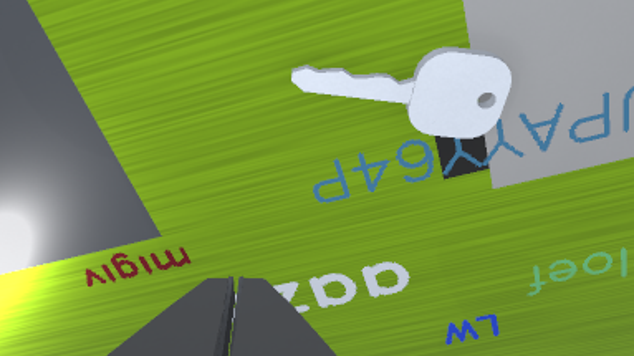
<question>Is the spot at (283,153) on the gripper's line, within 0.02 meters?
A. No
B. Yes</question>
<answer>B</answer>
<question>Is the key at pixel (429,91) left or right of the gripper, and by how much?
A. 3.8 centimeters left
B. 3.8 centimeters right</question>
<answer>B</answer>
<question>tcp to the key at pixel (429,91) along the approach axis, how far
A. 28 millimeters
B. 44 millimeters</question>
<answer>B</answer>
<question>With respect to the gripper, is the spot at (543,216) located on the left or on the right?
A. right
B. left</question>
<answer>A</answer>
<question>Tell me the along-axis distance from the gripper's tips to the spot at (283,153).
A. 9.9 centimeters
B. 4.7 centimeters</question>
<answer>B</answer>
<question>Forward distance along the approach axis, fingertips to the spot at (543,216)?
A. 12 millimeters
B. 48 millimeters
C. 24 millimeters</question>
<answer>B</answer>
